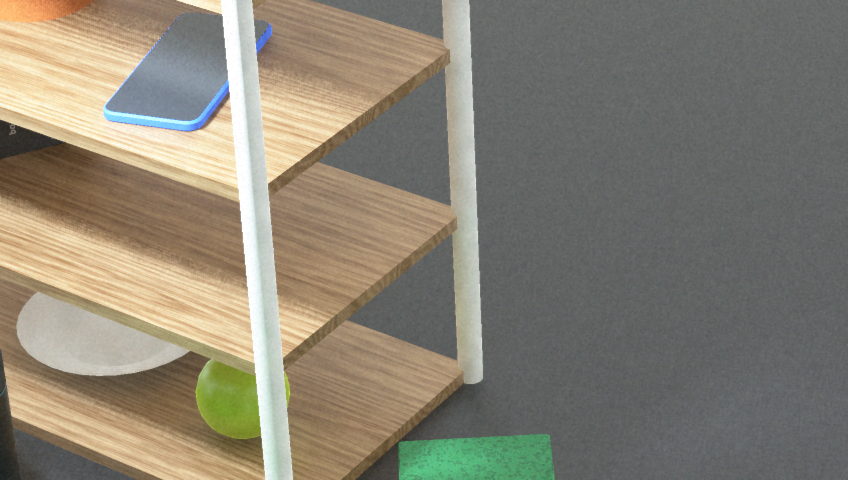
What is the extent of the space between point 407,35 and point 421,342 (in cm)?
30.4

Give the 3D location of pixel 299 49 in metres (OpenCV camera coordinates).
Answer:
(-0.092, -0.141, 2.035)

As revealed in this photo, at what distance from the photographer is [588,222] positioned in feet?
7.81

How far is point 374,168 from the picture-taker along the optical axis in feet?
8.11

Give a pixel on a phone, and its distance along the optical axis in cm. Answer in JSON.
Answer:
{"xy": [179, 76], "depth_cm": 199.1}

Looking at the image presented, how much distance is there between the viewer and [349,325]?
224.3 centimetres

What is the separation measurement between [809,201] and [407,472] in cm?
53.3

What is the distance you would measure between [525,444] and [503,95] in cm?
58.0

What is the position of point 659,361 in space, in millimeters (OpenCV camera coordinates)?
(188, 97, 2202)

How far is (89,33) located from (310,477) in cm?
37.3

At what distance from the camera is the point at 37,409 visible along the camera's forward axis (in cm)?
216.3

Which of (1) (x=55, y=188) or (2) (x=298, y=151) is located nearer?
(2) (x=298, y=151)

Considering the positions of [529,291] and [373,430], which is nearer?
[373,430]

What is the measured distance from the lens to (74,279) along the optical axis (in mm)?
2052

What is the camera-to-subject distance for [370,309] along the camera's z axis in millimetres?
2282

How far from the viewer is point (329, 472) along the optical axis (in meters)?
2.08

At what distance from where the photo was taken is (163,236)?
6.881 ft

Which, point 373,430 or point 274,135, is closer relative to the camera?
point 274,135
